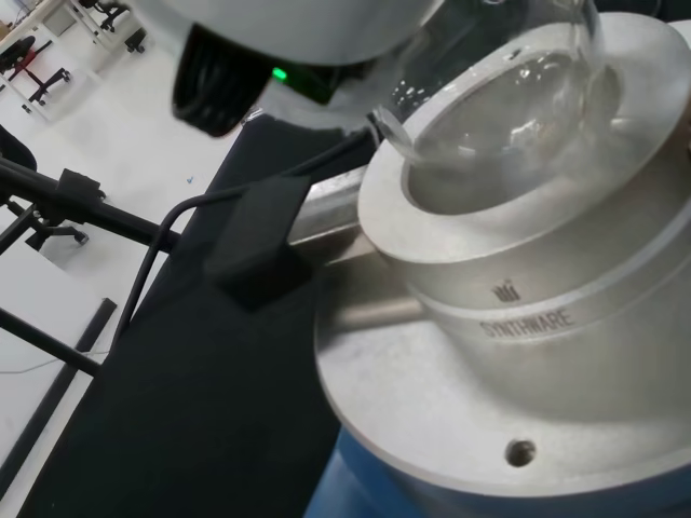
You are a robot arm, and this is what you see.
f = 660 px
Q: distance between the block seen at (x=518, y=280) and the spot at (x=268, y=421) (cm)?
Just about 22.3 cm.

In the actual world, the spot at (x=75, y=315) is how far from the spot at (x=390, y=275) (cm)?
Straight line: 270.7 cm.

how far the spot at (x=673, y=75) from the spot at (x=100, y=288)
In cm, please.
Approximately 291.5 cm.

